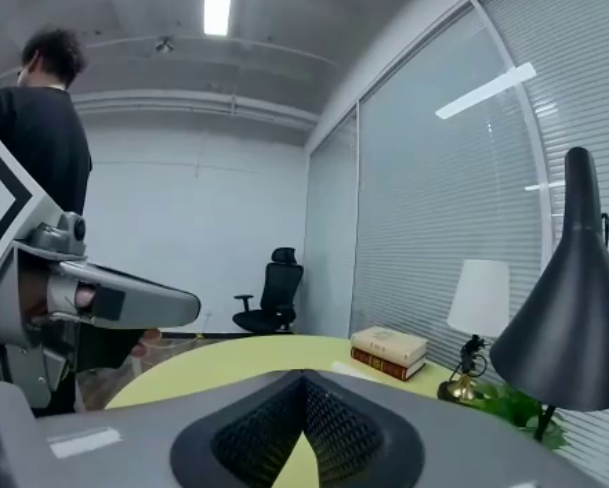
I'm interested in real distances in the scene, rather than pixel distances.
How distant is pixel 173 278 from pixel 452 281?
265.5 cm

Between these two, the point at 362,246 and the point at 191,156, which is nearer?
the point at 362,246

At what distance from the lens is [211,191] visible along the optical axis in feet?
8.00

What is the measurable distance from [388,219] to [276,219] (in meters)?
1.71

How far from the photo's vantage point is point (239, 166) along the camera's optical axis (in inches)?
101.29

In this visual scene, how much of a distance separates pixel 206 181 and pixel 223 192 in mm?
253

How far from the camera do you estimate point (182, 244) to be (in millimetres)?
2289

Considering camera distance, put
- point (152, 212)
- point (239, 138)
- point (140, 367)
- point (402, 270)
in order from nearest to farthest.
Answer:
point (402, 270) → point (140, 367) → point (152, 212) → point (239, 138)

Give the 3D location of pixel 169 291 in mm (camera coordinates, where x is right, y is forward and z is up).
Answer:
(-99, 134, -33)

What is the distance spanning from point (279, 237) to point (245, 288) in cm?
78.1

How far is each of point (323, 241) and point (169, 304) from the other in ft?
6.46

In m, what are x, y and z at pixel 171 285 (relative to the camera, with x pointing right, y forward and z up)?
(-1.595, 2.219, -0.476)

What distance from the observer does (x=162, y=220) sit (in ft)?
7.28

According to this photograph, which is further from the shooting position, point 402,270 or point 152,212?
point 152,212

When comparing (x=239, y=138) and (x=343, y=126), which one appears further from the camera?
(x=239, y=138)

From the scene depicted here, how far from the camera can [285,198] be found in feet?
8.93

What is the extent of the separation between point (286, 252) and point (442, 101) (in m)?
1.98

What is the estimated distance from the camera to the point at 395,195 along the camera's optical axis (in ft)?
3.79

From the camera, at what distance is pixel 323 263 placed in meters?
2.02

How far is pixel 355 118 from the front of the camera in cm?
165.6

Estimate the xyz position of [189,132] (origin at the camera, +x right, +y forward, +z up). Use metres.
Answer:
(-1.484, 2.375, 1.484)

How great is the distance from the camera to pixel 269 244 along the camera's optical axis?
2616mm

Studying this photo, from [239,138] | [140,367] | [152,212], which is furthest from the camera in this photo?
[239,138]
